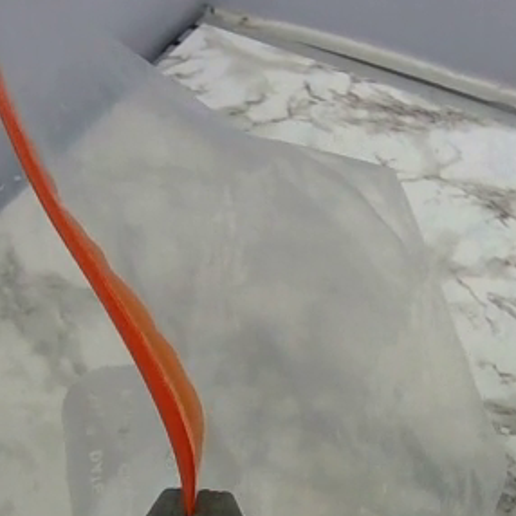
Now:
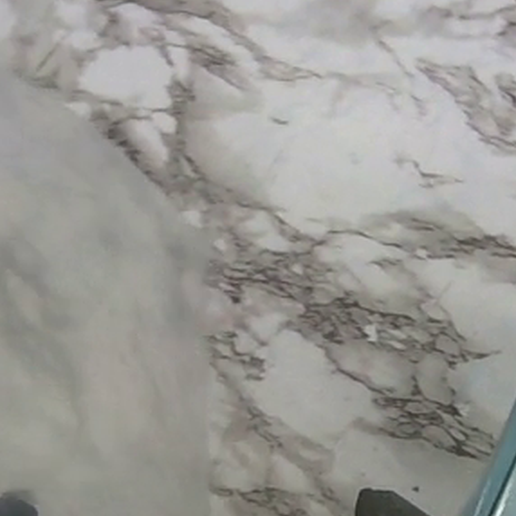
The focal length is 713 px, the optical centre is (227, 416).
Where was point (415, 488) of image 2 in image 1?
out of view
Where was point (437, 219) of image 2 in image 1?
[514, 406]
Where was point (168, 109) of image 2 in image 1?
[303, 323]
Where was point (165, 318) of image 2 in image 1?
[309, 476]
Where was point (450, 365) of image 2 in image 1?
out of view
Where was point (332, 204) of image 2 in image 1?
[434, 394]
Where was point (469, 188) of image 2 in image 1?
out of view
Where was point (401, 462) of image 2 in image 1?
out of view
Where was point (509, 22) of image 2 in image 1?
out of view
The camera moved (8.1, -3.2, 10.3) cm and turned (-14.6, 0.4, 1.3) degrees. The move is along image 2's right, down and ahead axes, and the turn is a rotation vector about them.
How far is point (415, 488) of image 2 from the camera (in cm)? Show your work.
In image 1: out of view, so can't triangulate
Depth ≈ 31.9 cm
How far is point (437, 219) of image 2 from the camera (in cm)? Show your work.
In image 1: (514, 406)
Lens distortion: small
Without the rotation = (514, 406) rotated by (14.6, -0.4, -1.3) degrees = (517, 213)
Shift in x = 517 - 437 = 80 px
Pixels from centre = 517 - 227 = 290 px
Depth = (focal length · move right - pixels from centre · move ahead) / shift = (713 · 8.1 - 290 · 10.3) / 80 = (5775.3 - 2987) / 80 = 2788.3 / 80 = 34.9 cm
